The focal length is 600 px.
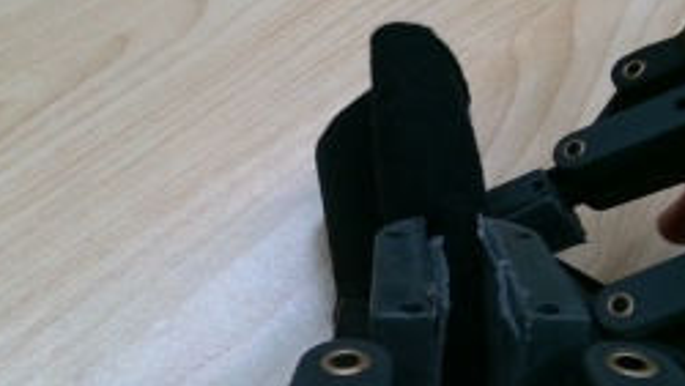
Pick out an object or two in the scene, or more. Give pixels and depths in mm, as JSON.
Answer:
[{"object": "black cloth", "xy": [426, 130], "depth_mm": 95}]

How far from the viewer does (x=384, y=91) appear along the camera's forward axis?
98 millimetres

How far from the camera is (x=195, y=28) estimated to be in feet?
0.731

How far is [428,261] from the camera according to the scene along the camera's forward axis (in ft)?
0.282

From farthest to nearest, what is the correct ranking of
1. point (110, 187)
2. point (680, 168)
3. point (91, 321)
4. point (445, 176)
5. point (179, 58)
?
1. point (179, 58)
2. point (110, 187)
3. point (91, 321)
4. point (680, 168)
5. point (445, 176)

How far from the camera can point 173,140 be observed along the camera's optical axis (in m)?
0.191

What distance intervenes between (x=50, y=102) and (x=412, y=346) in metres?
0.167

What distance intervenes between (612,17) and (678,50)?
0.407 ft

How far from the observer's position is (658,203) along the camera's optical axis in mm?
186

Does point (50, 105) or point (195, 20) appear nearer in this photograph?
point (50, 105)

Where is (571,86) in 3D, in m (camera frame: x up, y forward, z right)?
(0.040, 0.217, 0.085)

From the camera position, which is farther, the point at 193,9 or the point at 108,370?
the point at 193,9

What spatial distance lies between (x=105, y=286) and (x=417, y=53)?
0.351 feet

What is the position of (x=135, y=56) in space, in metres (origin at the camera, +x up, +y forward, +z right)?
(0.046, 0.212, -0.070)

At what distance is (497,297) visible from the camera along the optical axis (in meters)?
0.083

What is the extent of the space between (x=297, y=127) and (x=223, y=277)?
5.9 centimetres

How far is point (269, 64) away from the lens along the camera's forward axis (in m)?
0.214

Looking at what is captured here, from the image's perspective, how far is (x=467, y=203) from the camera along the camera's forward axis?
0.313ft
